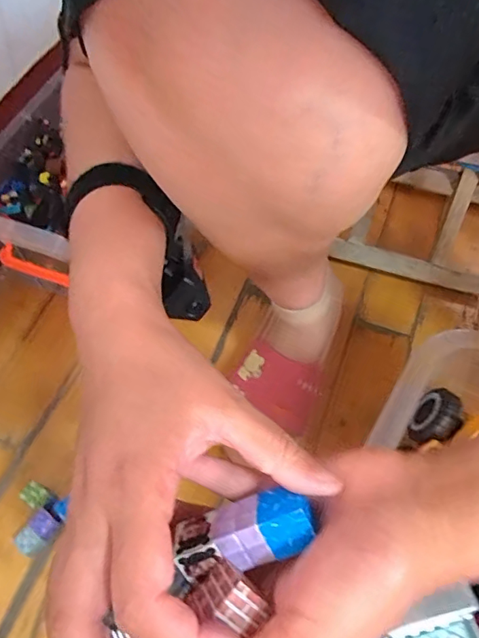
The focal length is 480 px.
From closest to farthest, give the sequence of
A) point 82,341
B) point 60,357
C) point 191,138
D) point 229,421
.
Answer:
point 191,138 < point 229,421 < point 82,341 < point 60,357

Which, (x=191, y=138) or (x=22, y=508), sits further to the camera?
(x=22, y=508)

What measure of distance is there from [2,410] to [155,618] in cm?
47.8

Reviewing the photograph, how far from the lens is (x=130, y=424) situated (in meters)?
0.20

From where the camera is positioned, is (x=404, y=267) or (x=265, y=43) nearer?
(x=265, y=43)

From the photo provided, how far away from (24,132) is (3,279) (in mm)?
184

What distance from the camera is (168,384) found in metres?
0.21

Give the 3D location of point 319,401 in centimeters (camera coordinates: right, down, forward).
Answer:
(9.4, 9.8, 56.4)

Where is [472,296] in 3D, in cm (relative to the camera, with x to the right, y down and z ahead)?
(30.7, -2.9, 63.8)

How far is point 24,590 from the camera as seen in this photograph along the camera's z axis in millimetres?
466

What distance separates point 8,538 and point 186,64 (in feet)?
1.65

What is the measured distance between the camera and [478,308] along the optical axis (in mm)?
633

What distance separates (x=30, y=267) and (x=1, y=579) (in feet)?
1.09

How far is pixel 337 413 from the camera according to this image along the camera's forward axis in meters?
0.56

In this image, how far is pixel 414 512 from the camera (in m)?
0.18

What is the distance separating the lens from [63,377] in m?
0.59

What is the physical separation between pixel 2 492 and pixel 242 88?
1.680 ft

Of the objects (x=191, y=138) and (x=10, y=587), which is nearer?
(x=191, y=138)

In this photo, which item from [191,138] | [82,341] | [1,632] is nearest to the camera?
[191,138]

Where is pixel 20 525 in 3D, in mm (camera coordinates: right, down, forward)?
(-226, 214, 492)

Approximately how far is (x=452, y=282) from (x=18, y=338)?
564 mm

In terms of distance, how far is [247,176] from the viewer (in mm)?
200

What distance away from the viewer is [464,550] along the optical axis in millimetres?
167
